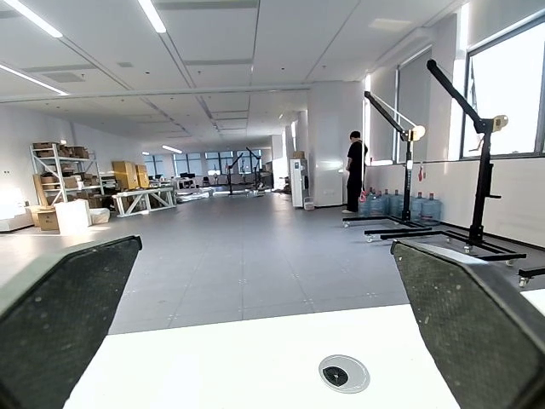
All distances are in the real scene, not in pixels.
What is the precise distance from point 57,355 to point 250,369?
312mm

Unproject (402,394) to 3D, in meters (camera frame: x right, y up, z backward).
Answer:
(0.139, -0.183, -0.276)

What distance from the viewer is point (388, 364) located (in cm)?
31.9

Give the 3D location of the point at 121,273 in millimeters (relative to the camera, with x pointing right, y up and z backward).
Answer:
(-50, -16, -86)

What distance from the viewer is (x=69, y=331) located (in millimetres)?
62

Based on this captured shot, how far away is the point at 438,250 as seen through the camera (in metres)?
0.076

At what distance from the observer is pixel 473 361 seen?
59mm

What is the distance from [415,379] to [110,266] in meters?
0.343

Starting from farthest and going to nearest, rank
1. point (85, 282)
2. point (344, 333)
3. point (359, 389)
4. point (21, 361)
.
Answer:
point (344, 333), point (359, 389), point (85, 282), point (21, 361)

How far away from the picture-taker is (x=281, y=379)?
306 mm

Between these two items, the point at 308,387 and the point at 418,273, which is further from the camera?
the point at 308,387

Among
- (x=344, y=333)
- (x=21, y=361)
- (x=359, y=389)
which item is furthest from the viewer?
(x=344, y=333)

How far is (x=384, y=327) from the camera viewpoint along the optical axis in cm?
38.8

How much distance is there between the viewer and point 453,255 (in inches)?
2.83

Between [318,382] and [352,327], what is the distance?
0.119 m

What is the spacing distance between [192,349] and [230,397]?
0.105 meters

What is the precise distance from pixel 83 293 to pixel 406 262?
97 millimetres

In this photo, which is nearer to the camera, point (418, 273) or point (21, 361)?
point (21, 361)

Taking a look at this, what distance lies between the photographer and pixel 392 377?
0.299 metres

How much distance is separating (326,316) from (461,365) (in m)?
0.385

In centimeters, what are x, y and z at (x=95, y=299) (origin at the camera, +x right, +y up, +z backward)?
(-5.0, -2.1, -7.3)

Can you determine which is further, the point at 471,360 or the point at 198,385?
the point at 198,385

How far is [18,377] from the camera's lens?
0.047m
